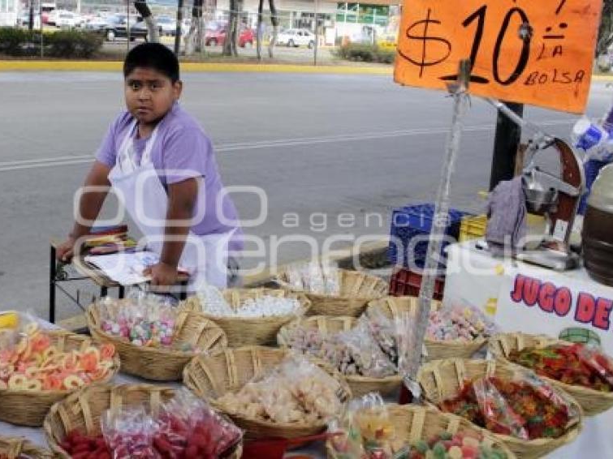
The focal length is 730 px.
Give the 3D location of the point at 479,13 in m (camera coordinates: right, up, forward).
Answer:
(0.53, 0.66, 2.25)

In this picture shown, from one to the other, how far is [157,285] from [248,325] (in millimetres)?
583

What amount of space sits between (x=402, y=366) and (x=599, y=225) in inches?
42.0

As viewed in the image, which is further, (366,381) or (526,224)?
(526,224)

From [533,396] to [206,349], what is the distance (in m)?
1.02

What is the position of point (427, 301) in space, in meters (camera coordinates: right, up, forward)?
(0.35, -0.21, 2.13)

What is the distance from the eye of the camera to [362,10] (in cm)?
4624

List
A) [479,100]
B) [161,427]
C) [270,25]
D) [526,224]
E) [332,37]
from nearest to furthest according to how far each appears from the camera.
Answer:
[161,427]
[526,224]
[479,100]
[270,25]
[332,37]

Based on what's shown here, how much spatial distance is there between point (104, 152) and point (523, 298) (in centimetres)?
191

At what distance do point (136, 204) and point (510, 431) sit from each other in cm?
176

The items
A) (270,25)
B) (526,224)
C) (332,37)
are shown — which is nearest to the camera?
(526,224)

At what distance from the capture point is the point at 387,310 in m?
2.82

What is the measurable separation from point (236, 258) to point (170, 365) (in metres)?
1.15

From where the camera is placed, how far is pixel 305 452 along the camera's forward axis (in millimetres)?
1973

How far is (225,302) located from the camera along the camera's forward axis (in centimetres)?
275

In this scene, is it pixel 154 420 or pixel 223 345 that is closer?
pixel 154 420

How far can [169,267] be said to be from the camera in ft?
9.69

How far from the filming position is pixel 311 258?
5723mm

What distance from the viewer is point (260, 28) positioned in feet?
85.6

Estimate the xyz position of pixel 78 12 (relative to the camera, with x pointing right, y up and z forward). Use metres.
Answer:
(-10.08, 9.59, 32.32)

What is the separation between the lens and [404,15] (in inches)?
96.1

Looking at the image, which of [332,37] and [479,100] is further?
[332,37]

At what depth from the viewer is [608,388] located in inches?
92.5
